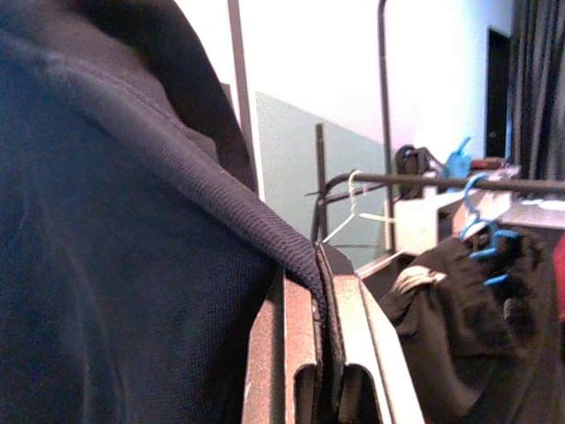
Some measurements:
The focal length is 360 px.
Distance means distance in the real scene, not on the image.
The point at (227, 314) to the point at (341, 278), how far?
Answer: 2.8 cm
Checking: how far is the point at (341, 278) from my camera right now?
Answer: 7.9 cm
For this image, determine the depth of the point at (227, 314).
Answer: 8.2 cm
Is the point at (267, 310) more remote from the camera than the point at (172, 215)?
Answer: nope
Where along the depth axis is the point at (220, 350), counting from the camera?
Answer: 8.2 cm
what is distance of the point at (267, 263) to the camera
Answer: 8.5 cm
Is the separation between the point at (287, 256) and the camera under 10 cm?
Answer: yep
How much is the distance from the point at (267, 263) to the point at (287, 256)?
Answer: 0.8 cm
